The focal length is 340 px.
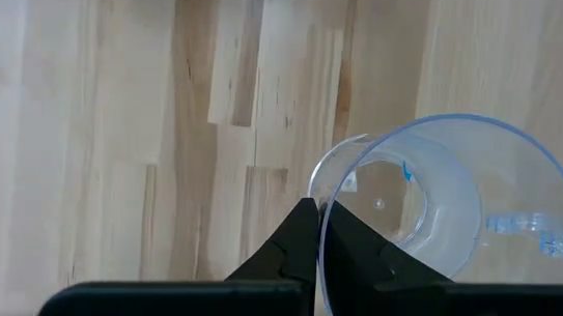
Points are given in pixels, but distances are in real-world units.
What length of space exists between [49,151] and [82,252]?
0.106 meters

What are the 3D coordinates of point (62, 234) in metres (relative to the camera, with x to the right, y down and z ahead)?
(-0.219, 0.077, 0.341)

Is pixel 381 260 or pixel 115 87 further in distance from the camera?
pixel 115 87

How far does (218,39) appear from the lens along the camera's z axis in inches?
13.62

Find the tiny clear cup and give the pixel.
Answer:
(446, 196)

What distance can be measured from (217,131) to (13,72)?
0.649 feet

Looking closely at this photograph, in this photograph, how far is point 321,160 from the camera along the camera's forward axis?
14.50 inches

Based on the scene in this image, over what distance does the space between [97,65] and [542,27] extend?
0.381 meters

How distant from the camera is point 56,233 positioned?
1.118 ft

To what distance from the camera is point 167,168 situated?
349mm

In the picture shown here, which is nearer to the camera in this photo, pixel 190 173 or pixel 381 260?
pixel 381 260

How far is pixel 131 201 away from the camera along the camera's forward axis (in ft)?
1.139

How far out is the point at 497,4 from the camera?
0.788ft

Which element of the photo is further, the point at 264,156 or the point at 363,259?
the point at 264,156

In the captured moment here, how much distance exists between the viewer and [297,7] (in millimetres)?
353

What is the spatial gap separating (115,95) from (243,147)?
0.136 m

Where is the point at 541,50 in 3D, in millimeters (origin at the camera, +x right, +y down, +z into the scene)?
(187, -78, 232)

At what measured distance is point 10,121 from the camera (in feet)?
1.077
